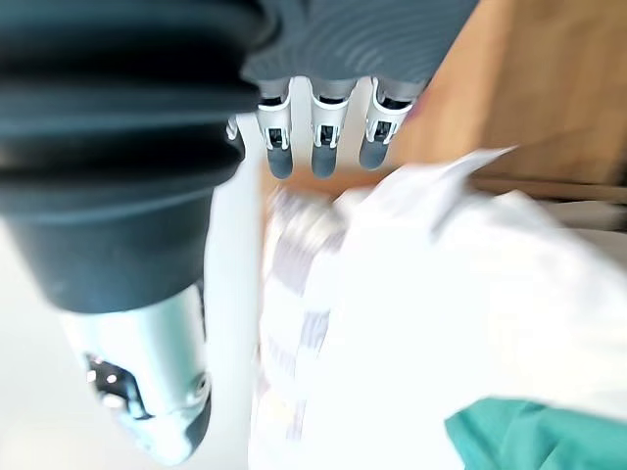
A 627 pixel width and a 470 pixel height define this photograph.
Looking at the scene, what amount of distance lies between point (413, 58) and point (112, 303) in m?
0.095

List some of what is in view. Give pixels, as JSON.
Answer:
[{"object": "T-shirt", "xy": [539, 435]}]

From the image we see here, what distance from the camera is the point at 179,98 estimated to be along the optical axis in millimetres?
51

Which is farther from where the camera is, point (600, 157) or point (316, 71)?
point (600, 157)

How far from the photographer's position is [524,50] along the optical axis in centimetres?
48.4

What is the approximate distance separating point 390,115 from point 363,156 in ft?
0.140

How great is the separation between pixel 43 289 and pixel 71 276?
0.011 metres

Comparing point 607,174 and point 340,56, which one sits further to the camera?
point 607,174

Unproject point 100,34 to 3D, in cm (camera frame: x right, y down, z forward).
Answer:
(-2.8, -2.9, 4.0)

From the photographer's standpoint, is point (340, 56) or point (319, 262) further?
point (319, 262)

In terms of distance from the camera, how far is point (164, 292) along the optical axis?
78 mm

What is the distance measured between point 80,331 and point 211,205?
0.162ft

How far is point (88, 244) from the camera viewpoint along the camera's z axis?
62 mm

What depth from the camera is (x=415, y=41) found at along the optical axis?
6.6 centimetres

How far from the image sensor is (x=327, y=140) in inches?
6.34

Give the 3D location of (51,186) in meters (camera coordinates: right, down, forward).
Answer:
(-0.043, -0.010, 0.050)

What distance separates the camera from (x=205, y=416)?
0.401 feet

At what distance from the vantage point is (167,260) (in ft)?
0.236
